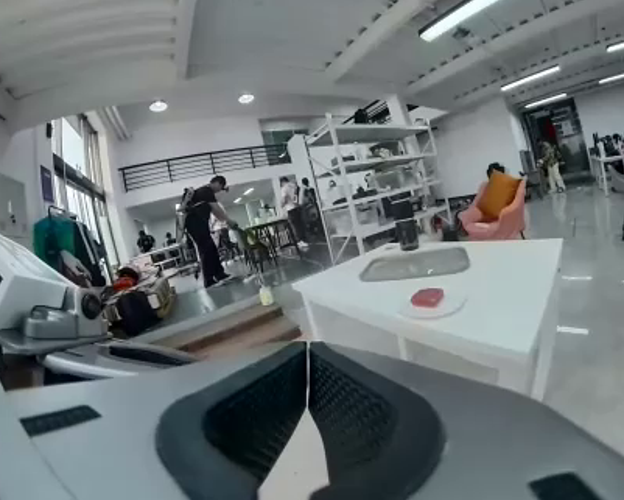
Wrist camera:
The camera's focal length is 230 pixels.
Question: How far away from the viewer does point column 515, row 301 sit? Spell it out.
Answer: Forty centimetres.

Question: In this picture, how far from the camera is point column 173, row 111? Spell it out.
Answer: Five hundred eighty-three centimetres.

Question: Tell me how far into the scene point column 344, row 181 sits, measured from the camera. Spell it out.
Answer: Two hundred forty-one centimetres.

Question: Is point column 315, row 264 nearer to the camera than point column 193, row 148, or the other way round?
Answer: Point column 315, row 264.

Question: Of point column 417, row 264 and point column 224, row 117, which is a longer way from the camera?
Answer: Point column 224, row 117.

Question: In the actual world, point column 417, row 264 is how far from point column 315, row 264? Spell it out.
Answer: Two hundred sixty-eight centimetres.

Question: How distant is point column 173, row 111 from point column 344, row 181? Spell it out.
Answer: Six hundred sixty-nine centimetres.

